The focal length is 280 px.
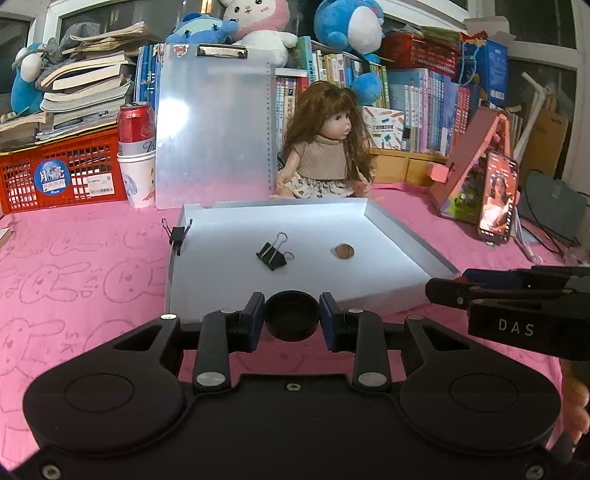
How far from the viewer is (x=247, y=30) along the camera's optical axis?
493 mm

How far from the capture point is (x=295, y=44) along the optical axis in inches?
19.90

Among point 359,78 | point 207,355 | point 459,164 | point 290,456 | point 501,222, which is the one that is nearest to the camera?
point 290,456

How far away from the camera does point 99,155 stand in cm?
41.4

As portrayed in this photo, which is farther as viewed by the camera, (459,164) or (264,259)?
(459,164)

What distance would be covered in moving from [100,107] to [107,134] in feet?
0.183

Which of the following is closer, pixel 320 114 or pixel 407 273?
pixel 407 273

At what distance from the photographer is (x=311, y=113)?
44.2cm

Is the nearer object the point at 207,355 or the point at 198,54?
the point at 207,355

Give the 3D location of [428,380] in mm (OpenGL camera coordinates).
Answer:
(33, -36, -54)

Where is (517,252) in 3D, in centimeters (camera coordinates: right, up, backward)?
(42.4, -3.8, -39.5)

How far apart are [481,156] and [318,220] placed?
345mm

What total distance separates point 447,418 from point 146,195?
499 mm

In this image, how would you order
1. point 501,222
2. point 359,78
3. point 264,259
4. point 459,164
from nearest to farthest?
point 264,259, point 501,222, point 459,164, point 359,78

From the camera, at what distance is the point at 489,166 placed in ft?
1.328

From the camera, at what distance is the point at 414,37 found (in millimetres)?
521

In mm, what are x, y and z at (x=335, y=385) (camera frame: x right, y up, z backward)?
(10, -37, -59)

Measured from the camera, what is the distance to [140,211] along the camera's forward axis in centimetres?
42.2

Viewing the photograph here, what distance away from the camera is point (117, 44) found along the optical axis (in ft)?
1.101

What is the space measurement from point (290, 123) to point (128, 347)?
18.69 inches

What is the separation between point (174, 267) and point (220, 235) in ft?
0.321

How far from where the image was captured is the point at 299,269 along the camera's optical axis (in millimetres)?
310

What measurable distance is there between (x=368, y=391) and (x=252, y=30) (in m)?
0.667
